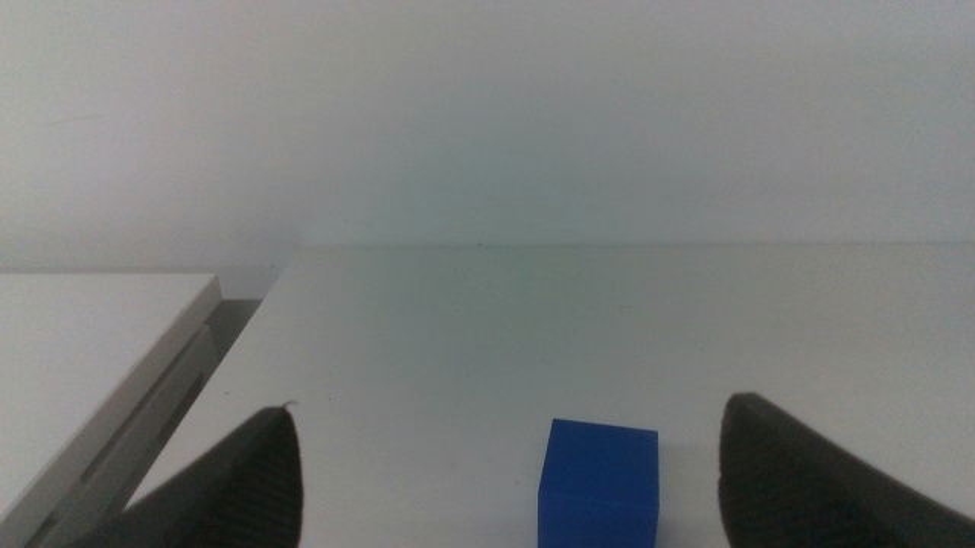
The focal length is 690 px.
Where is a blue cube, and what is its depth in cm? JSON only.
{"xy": [600, 480], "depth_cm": 29.5}
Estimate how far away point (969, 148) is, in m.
0.581
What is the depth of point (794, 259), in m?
0.602
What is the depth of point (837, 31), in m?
0.543
